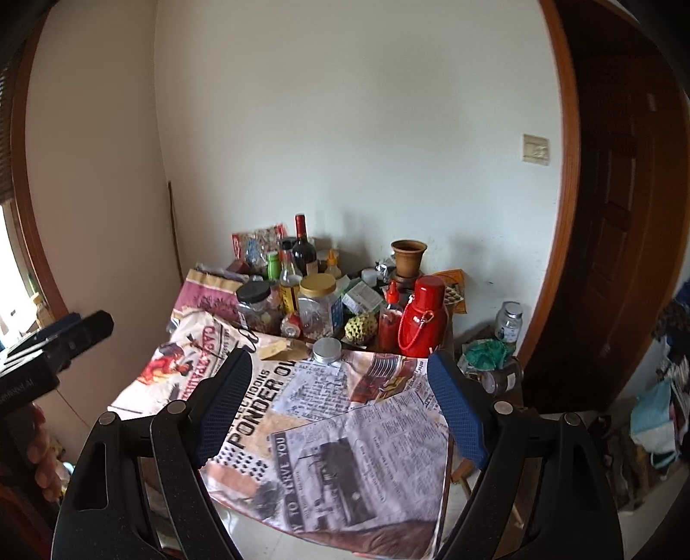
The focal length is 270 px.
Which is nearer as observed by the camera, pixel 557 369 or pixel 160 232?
pixel 160 232

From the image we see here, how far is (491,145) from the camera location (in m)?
0.576

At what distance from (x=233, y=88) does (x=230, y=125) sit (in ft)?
0.469

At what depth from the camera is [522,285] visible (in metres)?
0.738

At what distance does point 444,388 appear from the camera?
9.7cm

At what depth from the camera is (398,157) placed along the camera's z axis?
0.689 meters

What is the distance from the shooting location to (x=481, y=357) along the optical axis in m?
0.717

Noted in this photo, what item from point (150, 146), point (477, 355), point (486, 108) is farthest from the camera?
point (150, 146)

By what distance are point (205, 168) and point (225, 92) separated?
31.5 cm

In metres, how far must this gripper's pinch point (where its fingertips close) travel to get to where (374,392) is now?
0.434

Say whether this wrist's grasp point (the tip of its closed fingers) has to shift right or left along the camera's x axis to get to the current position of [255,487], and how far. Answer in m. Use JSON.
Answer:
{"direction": "left", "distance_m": 0.138}

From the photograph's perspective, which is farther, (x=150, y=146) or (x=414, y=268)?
(x=150, y=146)

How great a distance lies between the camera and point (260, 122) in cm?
74.6

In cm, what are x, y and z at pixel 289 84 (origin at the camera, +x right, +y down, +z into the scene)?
(-15.1, -63.6, 65.5)

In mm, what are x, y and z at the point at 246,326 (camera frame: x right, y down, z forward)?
(-237, 109, 664)

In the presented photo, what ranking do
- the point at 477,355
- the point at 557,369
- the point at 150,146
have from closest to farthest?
the point at 477,355 → the point at 150,146 → the point at 557,369

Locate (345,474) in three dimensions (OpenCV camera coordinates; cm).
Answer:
(1.3, 31.0, 35.6)

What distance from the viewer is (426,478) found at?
329 millimetres

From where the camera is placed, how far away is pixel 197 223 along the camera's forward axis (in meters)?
1.020

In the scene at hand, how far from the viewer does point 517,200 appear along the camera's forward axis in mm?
622

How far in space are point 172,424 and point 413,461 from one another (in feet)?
1.416

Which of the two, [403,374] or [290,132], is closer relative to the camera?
[403,374]

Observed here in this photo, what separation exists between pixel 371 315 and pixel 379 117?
557 millimetres

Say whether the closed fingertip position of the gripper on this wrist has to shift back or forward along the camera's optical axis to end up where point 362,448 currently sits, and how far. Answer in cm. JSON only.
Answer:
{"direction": "forward", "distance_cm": 27.0}

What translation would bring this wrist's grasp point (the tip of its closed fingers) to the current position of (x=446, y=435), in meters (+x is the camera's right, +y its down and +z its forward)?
(0.197, 0.237, 0.268)

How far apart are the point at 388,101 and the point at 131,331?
1278 millimetres

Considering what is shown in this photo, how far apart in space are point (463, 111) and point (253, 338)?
842mm
